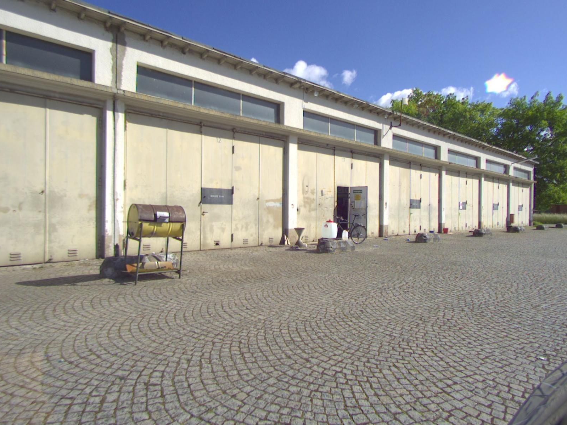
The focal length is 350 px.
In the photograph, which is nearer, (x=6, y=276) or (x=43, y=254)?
(x=6, y=276)

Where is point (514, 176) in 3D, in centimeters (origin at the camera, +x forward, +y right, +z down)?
(2838, 1809, -275)

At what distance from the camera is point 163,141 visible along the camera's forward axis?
9340 millimetres

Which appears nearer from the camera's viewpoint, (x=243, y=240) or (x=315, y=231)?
(x=243, y=240)

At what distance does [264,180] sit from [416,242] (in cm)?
672

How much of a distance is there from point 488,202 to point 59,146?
26.2m

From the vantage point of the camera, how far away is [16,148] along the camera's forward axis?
23.6ft

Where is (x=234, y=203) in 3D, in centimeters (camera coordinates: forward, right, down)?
(1095, -155, -28)

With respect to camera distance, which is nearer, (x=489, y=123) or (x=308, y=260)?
(x=308, y=260)

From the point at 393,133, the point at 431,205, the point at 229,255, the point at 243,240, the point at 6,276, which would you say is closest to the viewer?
the point at 6,276

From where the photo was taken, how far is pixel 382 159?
16.4 m

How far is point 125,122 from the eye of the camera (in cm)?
866

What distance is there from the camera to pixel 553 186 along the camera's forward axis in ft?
110

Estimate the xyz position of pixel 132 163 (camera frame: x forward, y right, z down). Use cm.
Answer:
(882, -385, -120)

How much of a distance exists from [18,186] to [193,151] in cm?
424

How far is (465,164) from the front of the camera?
21.5m

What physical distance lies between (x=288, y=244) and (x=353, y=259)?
10.9 feet

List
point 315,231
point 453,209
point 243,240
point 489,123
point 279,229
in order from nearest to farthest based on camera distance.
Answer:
point 243,240
point 279,229
point 315,231
point 453,209
point 489,123

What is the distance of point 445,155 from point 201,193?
15.6 meters

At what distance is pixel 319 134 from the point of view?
1283 centimetres

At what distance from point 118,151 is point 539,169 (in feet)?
125

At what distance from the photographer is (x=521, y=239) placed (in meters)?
16.6

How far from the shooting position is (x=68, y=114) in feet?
25.7
